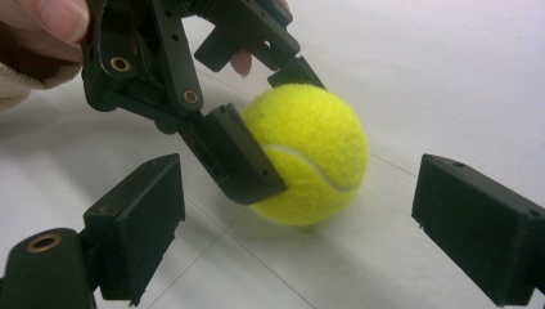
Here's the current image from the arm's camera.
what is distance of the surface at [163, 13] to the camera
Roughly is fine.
0.11 m

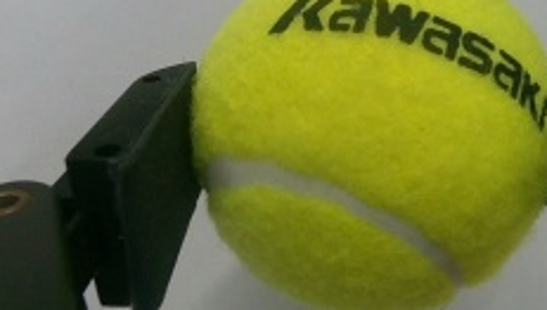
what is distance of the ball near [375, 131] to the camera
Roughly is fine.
0.08 m

